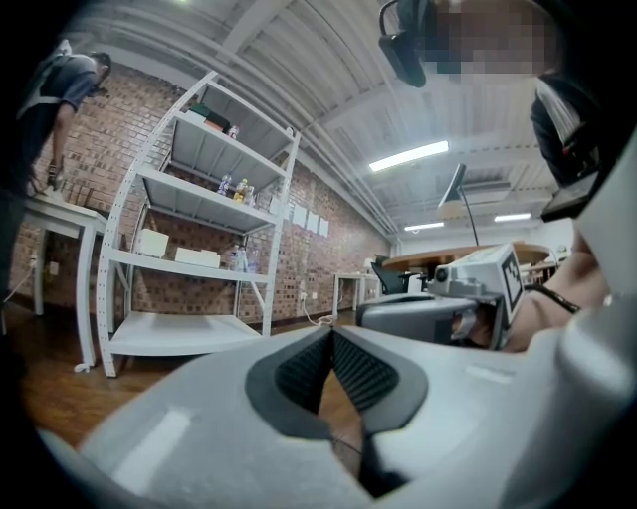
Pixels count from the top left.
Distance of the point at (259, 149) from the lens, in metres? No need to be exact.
1.24 m
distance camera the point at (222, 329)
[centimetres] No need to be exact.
86 cm
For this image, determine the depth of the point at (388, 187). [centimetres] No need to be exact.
312 cm
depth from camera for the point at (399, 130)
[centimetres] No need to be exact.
172 cm
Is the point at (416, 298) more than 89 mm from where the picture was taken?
yes
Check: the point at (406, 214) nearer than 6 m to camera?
yes
